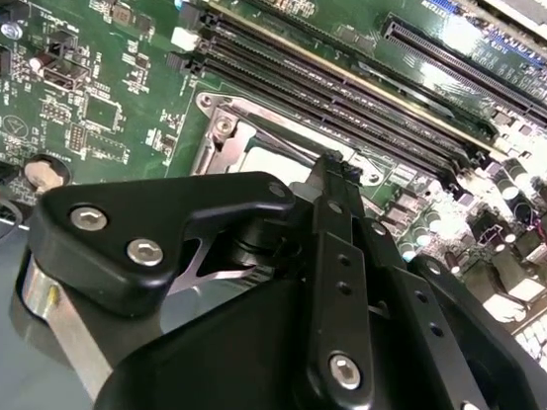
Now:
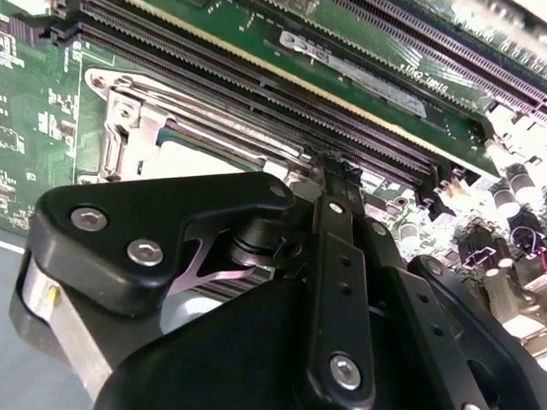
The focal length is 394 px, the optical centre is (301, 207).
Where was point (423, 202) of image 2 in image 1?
[449, 186]
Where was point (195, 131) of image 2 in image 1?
[275, 140]
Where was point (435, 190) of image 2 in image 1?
[457, 177]
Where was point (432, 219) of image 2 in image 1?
[457, 199]
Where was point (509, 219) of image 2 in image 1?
[511, 200]
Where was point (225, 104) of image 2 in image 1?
[303, 116]
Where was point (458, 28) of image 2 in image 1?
[470, 59]
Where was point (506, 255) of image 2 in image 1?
[510, 232]
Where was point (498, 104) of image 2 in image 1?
[498, 112]
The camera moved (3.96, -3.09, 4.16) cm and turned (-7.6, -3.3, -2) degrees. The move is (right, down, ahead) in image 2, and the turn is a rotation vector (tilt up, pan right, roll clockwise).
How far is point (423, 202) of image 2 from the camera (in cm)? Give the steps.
In image 1: (449, 186)
Lens distortion: small
Without the rotation = (449, 186) rotated by (7.6, 3.3, 2) degrees = (480, 138)
Parallax in y = 138 - 202 = -64 px
Pixels from centre = 138 - 207 = -69 px
Depth = (focal length × move down - pixels from centre × move ahead) / parallax = (394 × (-3.09) - (-69) × 4.16) / (-64) = (-1217.46 - (-287.04)) / (-64) = -930.42 / (-64) = 14.5 cm
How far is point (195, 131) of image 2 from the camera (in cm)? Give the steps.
In image 1: (275, 140)
Lens distortion: small
Without the rotation = (275, 140) rotated by (7.6, 3.3, 2) degrees = (301, 84)
Parallax in x = 301 - 195 = 106 px
Pixels from centre = 301 - 301 = 0 px
Depth = (focal length × move right - pixels from centre × move ahead) / parallax = (394 × 3.96 - 0 × 4.16) / 106 = (1560.24 - 0) / 106 = 1560.24 / 106 = 14.7 cm
